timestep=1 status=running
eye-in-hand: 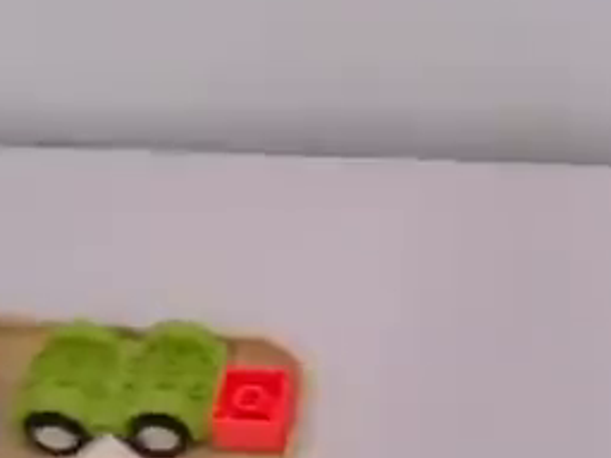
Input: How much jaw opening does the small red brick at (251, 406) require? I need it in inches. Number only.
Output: 1.5
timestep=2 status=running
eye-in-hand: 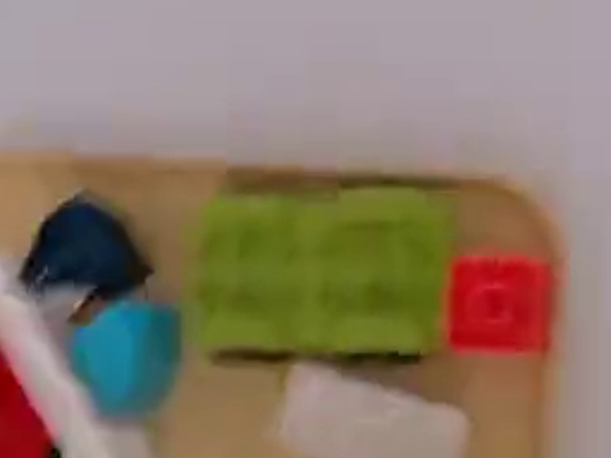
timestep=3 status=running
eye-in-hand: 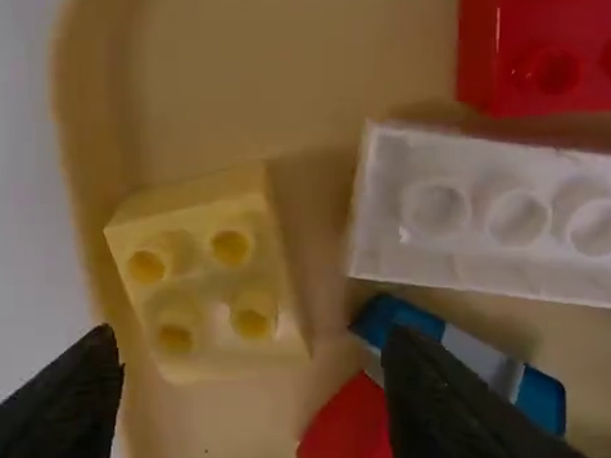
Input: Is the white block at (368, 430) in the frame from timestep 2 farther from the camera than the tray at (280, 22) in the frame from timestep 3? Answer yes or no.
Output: yes
